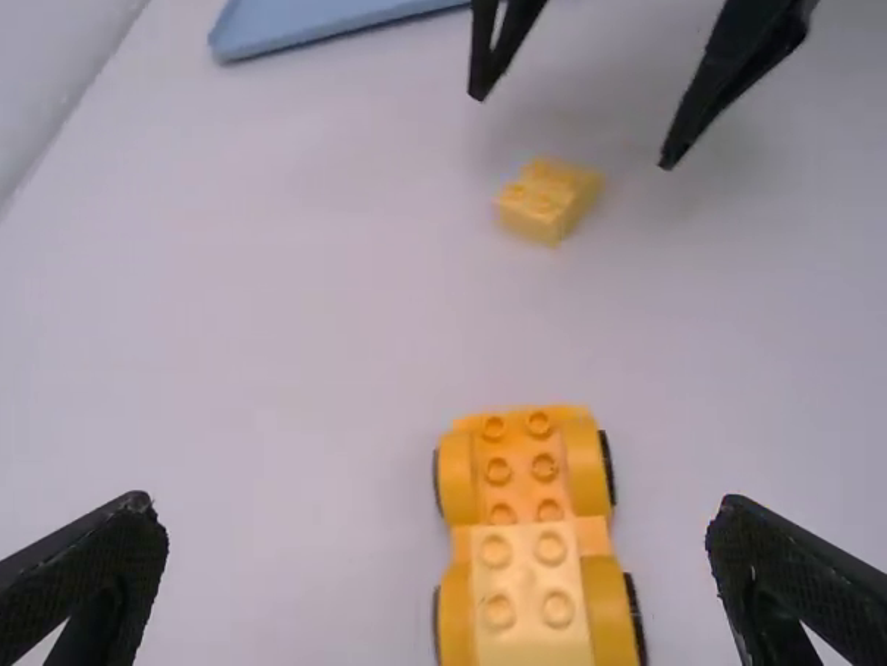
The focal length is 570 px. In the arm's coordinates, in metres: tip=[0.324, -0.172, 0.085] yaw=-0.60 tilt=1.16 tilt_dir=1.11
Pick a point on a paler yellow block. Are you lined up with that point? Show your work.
Paler yellow block: pixel (528, 600)
Spot straight below the gripper: (530, 624)
Offset right in the picture ≈ 0.000 m
Offset up in the picture ≈ 0.006 m
Picture right, in the arm's axes = (cos(yaw), sin(yaw)) = (cos(-0.60), sin(-0.60)) = (0.825, -0.565)
Picture up, in the arm's axes = (-sin(yaw), cos(yaw)) = (0.565, 0.825)
Move = offset right × picture right + offset up × picture up = 0.000 × (0.825, -0.565) + 0.006 × (0.565, 0.825) = (0.003, 0.005) m
New position = tip + move = (0.324, -0.172) + (0.003, 0.005) = (0.327, -0.167) m
Distance to move = √(0.003² + 0.005²) = 0.006 m
Lined up (within 0.02 m)? 0.006 < 0.02, so yes
